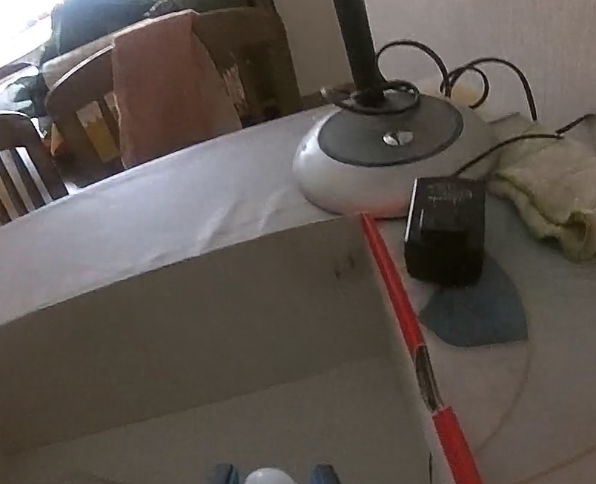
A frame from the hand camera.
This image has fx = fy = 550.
The black adapter at [448, 243] is how far from the camera, in centimeters?
=> 33.7 centimetres
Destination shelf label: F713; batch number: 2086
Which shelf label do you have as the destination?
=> The destination shelf label is F713.
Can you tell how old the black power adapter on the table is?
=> No, I can't tell the adapter's age from what I can see.
Quick check: how far is the crumpled cloth at [570, 199] from the black adapter at [448, 243], in centimeters?
=> 12.1 centimetres
Tell me if the crumpled cloth at [570, 199] is farther away than point [15, 322].
=> Yes
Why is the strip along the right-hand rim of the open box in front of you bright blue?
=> The strip along that rim is actually red, not blue.
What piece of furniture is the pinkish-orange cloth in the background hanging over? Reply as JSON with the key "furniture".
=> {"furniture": "chair"}
depth check: point [186, 87] vs point [583, 291], which is farther
=> Point [186, 87]
